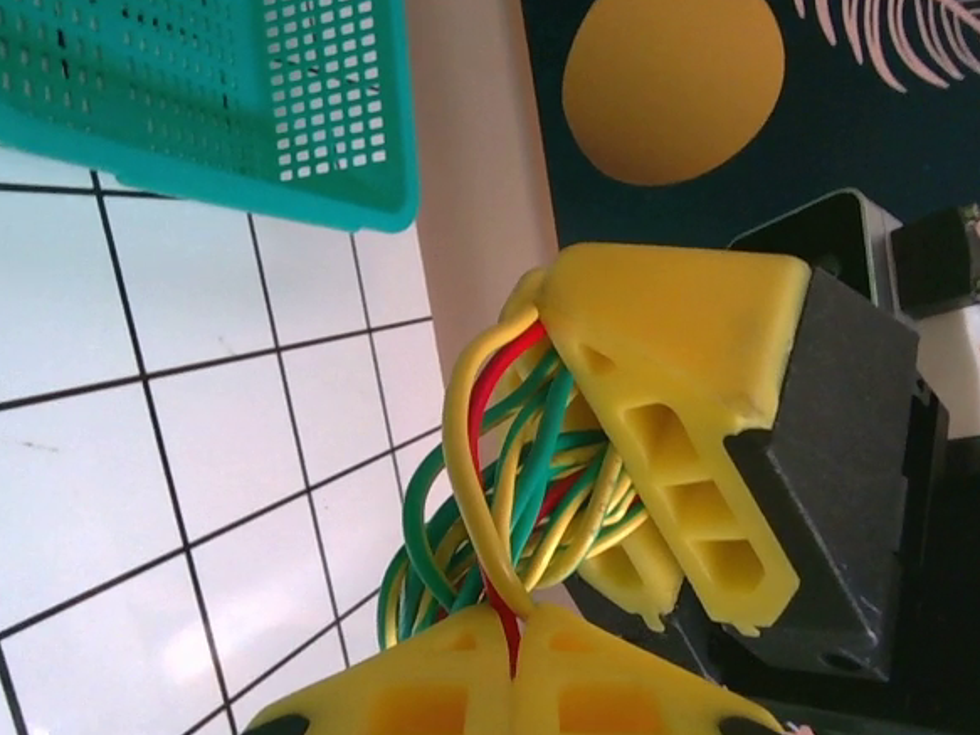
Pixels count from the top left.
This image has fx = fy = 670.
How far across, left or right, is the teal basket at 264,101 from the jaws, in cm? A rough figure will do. Measured left/right from the fingertips, the teal basket at 264,101 sits 16 cm left.
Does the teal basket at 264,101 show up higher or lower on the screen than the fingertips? The teal basket at 264,101 is higher in the frame.
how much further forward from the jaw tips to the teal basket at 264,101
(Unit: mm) The approach-axis offset between the TCP and the teal basket at 264,101 is 413 mm.
